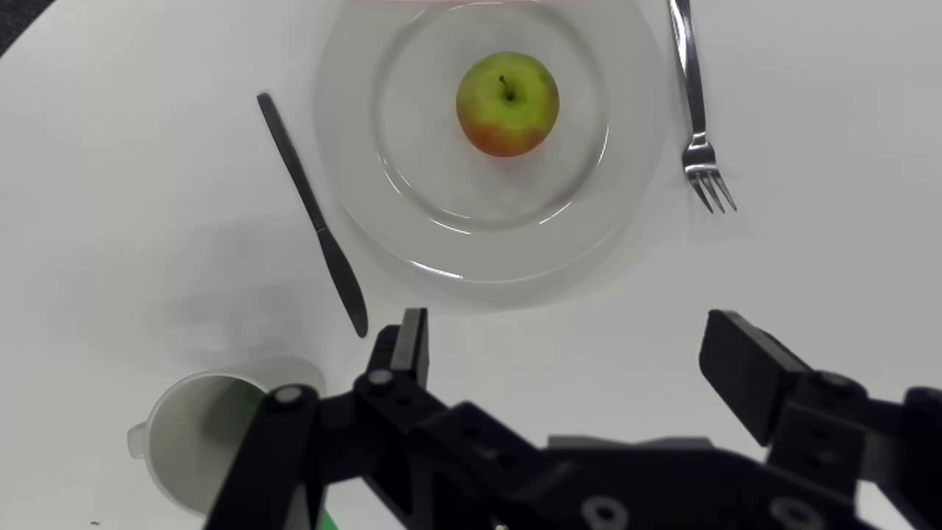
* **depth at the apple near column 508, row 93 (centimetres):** 32
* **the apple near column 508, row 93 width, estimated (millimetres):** 65
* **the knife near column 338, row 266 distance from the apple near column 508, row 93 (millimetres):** 183
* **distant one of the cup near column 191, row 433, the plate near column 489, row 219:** plate
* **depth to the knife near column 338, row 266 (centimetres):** 39
